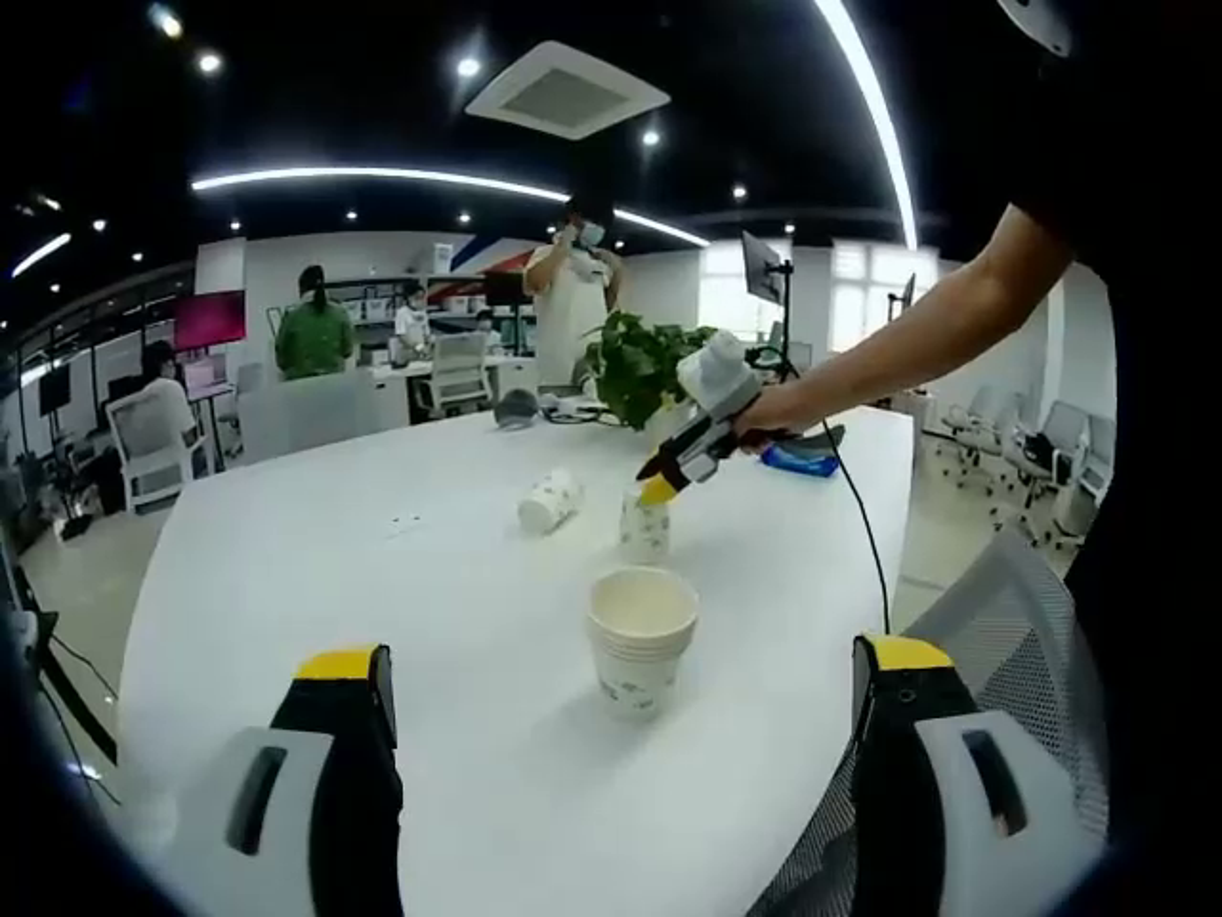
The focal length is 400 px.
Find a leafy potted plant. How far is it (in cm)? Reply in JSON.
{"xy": [634, 358], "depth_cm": 80.9}
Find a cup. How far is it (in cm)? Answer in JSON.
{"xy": [642, 610], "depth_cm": 25.5}
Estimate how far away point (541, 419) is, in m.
1.18
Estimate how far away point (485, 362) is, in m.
3.20
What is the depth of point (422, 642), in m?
0.32
